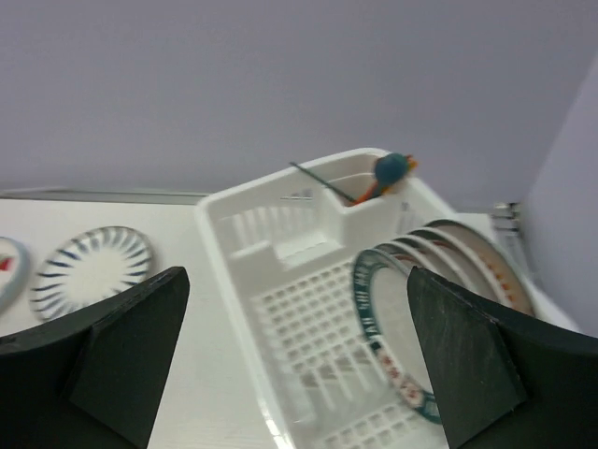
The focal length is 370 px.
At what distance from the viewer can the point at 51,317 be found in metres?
0.57

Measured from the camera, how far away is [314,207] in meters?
0.61

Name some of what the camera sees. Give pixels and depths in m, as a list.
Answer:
- utensil (392, 169): 0.508 m

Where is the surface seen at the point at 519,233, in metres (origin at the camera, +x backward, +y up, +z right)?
(-0.650, -0.018, 0.398)

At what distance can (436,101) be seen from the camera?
1.814ft

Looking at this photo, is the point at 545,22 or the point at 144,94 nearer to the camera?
the point at 545,22

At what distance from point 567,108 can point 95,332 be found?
658mm

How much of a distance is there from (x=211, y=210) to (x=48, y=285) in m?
0.33

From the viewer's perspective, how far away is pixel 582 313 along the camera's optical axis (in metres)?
0.50

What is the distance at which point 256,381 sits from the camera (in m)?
0.35

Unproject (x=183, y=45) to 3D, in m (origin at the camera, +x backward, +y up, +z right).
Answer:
(-0.542, 0.263, -0.166)

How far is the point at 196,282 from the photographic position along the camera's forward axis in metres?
0.61

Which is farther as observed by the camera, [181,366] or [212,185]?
[212,185]

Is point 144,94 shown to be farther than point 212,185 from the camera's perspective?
No

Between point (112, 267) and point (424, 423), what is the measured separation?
536 mm

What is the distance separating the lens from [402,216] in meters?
0.57

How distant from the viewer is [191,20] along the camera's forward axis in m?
0.51

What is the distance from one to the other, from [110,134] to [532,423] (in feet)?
2.52
